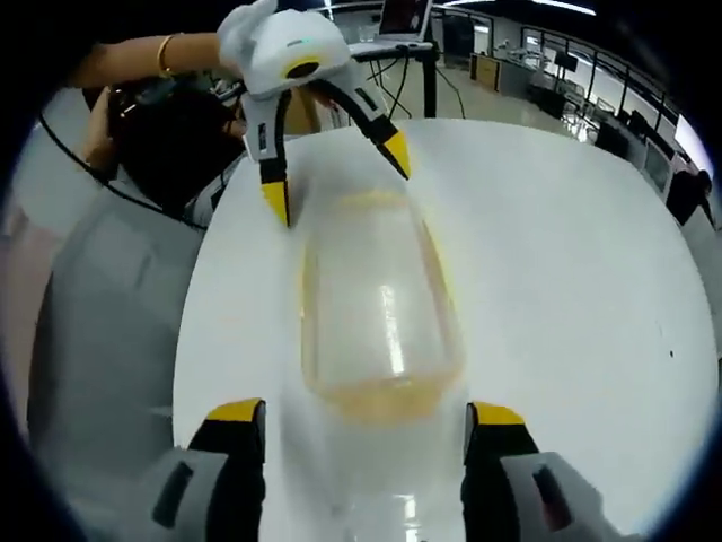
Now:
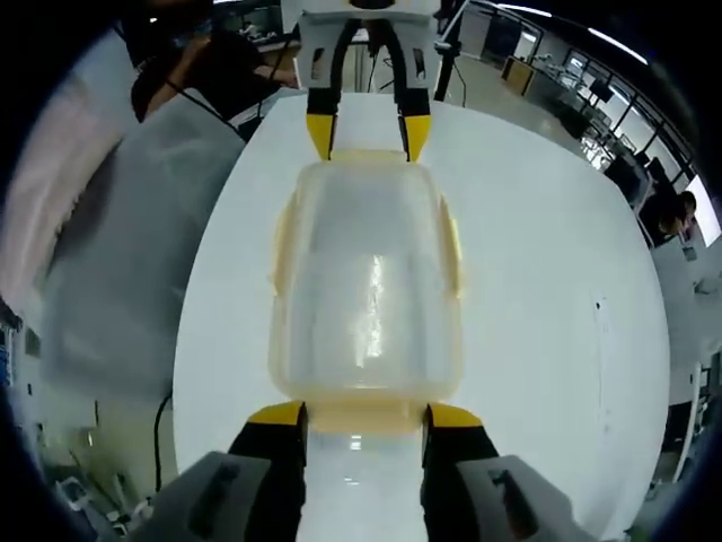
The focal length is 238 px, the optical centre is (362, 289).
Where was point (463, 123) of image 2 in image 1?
[481, 142]
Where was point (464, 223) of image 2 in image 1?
[544, 326]
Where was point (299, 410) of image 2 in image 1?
on the gripper
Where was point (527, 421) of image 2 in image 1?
out of view
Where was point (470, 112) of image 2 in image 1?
[481, 124]
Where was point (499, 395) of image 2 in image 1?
out of view
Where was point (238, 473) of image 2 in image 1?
on the gripper
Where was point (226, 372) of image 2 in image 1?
out of view
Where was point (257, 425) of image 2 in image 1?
on the gripper
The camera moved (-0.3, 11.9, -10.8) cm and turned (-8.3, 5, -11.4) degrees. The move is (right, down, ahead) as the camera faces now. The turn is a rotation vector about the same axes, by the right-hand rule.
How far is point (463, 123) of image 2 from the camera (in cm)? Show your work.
In image 1: (481, 142)
Lens distortion: too large to triangulate
Estimated depth ~ 38.0 cm
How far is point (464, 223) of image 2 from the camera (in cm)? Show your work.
In image 1: (544, 326)
Lens distortion: too large to triangulate
Estimated depth ~ 27.5 cm
